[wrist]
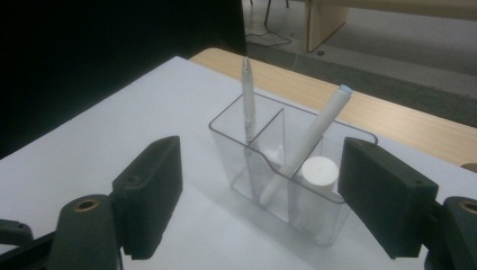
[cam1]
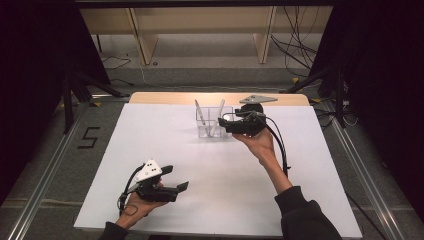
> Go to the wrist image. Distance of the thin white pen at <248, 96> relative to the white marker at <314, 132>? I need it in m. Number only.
0.072
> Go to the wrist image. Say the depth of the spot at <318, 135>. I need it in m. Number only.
0.206
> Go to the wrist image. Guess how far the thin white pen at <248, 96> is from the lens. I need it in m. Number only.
0.238
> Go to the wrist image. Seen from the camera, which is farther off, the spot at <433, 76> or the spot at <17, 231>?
spot at <433, 76>
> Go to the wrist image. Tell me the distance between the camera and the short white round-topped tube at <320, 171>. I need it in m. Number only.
0.184
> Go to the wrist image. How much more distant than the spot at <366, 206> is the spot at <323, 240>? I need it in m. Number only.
0.141
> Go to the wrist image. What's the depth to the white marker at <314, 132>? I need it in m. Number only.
0.206
